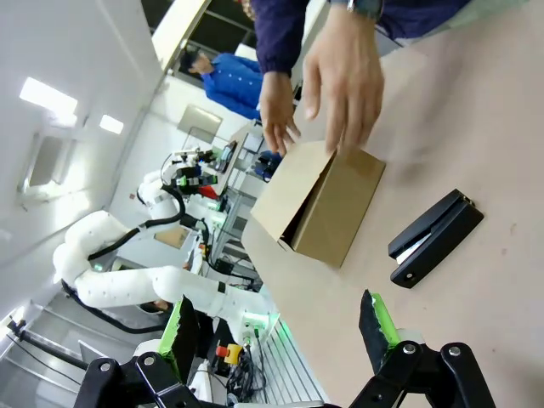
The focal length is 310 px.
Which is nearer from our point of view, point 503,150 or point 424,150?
point 503,150

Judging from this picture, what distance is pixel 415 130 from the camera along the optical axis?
41.8 centimetres

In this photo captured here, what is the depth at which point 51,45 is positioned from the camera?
1.708m

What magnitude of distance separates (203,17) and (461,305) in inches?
271.23

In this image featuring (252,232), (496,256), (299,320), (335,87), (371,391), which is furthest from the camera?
(252,232)

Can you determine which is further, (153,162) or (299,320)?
(153,162)

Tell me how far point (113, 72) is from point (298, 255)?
3.770 meters

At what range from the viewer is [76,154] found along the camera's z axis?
3.198 metres

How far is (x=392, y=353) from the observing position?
103 mm

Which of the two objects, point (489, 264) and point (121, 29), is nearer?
point (489, 264)

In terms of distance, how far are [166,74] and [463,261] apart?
6575 mm

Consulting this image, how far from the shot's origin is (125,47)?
3.162m

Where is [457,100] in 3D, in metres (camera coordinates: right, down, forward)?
(0.248, -0.149, 0.343)

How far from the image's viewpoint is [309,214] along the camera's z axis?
0.447 m

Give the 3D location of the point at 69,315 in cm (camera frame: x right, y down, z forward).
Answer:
(-282.2, 144.6, 348.8)

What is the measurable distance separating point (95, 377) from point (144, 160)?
6435 millimetres

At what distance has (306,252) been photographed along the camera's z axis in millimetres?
457

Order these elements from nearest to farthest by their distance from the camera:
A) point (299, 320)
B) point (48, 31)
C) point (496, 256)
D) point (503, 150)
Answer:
point (496, 256), point (503, 150), point (299, 320), point (48, 31)

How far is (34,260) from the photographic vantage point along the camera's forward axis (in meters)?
2.851

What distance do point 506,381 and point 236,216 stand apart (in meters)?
2.248

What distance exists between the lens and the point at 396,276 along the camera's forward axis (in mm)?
312

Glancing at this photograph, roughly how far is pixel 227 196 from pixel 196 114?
401.0 centimetres

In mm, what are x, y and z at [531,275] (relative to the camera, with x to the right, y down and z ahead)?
(216, 53, 188)
